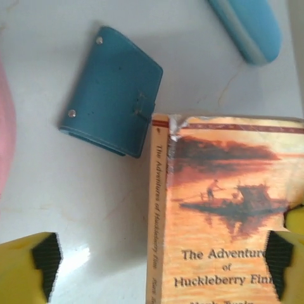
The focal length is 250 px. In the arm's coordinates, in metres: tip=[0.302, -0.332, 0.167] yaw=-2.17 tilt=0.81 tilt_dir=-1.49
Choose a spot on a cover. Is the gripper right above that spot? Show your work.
Cover: at (234, 208)
Where the gripper would land: (51, 198)
Offset right in the picture ~ 0.099 m
Offset up in the picture ~ -0.005 m
Picture right, in the arm's axes = (cos(yaw), sin(yaw)) = (cos(-2.17), sin(-2.17)) = (-0.564, -0.826)
Picture up, in the arm's axes = (-sin(yaw), cos(yaw)) = (0.826, -0.564)
Move = offset right * picture right + offset up * picture up = 0.099 * (-0.564, -0.826) + (-0.005) * (0.826, -0.564) = (-0.060, -0.079) m
Goal = tip + move = (0.302, -0.332) + (-0.060, -0.079) = (0.242, -0.411) m
Length of the move = sqrt((-0.060)**2 + (-0.079)**2) = 0.099 m
Lined up (within 0.02 m)? 0.099 >= 0.02, so no
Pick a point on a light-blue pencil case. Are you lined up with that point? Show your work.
Light-blue pencil case: at (250, 28)
Where the gripper would land: (51, 198)
Offset right in the picture ~ 0.255 m
Offset up in the picture ~ 0.212 m
Picture right, in the arm's axes = (cos(yaw), sin(yaw)) = (cos(-2.17), sin(-2.17)) = (-0.564, -0.826)
Picture up, in the arm's axes = (-sin(yaw), cos(yaw)) = (0.826, -0.564)
Move = offset right * picture right + offset up * picture up = 0.255 * (-0.564, -0.826) + 0.212 * (0.826, -0.564) = (0.031, -0.330) m
Goal = tip + move = (0.302, -0.332) + (0.031, -0.330) = (0.333, -0.662) m
Length of the move = sqrt(0.031**2 + (-0.330)**2) = 0.331 m
Lined up (within 0.02 m)? 0.331 >= 0.02, so no
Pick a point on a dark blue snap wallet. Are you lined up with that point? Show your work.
Dark blue snap wallet: at (114, 88)
Where the gripper would land: (51, 198)
Offset right in the picture ~ 0.051 m
Offset up in the picture ~ 0.098 m
Picture right, in the arm's axes = (cos(yaw), sin(yaw)) = (cos(-2.17), sin(-2.17)) = (-0.564, -0.826)
Picture up, in the arm's axes = (-sin(yaw), cos(yaw)) = (0.826, -0.564)
Move = offset right * picture right + offset up * picture up = 0.051 * (-0.564, -0.826) + 0.098 * (0.826, -0.564) = (0.052, -0.097) m
Goal = tip + move = (0.302, -0.332) + (0.052, -0.097) = (0.354, -0.429) m
Length of the move = sqrt(0.052**2 + (-0.097)**2) = 0.110 m
Lined up (within 0.02 m)? 0.110 >= 0.02, so no
